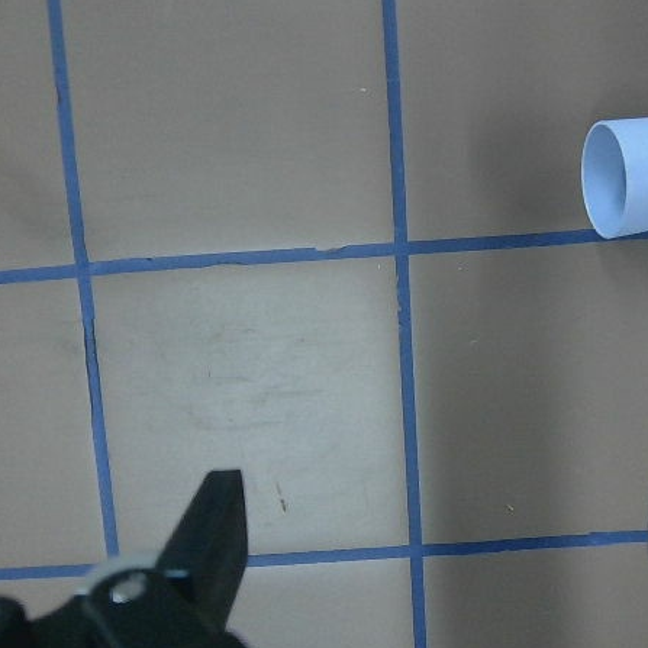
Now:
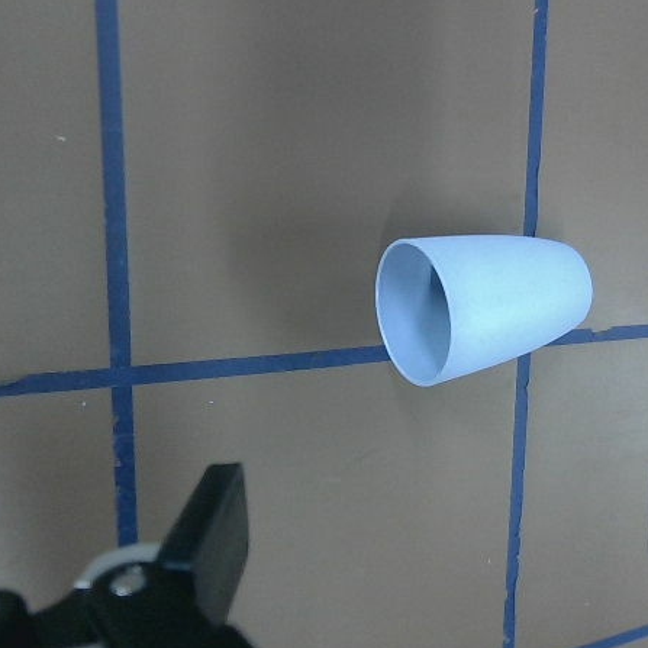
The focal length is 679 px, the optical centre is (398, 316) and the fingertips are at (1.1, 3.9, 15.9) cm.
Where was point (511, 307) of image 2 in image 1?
out of view
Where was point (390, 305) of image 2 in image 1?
[593, 184]
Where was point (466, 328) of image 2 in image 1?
[644, 188]
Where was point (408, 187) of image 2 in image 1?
[609, 90]
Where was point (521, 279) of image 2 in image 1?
out of view
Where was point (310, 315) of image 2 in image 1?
[534, 200]
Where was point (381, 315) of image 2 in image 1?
[586, 192]
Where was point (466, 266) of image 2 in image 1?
[647, 139]
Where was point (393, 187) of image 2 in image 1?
[596, 91]
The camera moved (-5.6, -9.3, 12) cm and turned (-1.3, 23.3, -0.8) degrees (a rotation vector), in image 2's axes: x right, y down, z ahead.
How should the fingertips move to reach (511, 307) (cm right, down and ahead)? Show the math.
Match in image 1: out of view, so can't triangulate
Depth by eye ≈ 34.4 cm
Right of the camera = (x - centre x) × depth / focal length = (511 - 398) × 34.4 / 679 = 5.7 cm
Down from the camera = (y - centre y) × depth / focal length = (307 - 316) × 34.4 / 679 = -0.5 cm
From the fingertips = (right, down, depth) - fingertips = (5.7, -0.5, 34.4) - (1.1, 3.9, 15.9) = (4.6, -4.4, 18.5) cm
Between the fingers? no
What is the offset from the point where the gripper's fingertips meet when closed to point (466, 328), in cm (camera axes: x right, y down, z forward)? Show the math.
Match in image 1: (644, 188)
Lens distortion: small
Without the rotation = (644, 188) rotated by (1.3, -23.3, 0.8) degrees = (360, 181)
Disparity in y = 181 - 328 = -147 px
Pixels from centre = 181 - 316 = -135 px
Depth = (focal length × move down - pixels from centre × move ahead) / disparity = (679 × (-9.3) - (-135) × 12) / (-147) = (-6314.7 - (-1620)) / (-147) = -4694.7 / (-147) = 31.9 cm
Right of the camera = (x - centre x) × depth / focal length = (466 - 398) × 31.9 / 679 = 3.2 cm
Down from the camera = (y - centre y) × depth / focal length = (328 - 316) × 31.9 / 679 = 0.6 cm
From the fingertips = (right, down, depth) - fingertips = (3.2, 0.6, 31.9) - (1.1, 3.9, 15.9) = (2.1, -3.3, 16.0) cm
Between the fingers? no
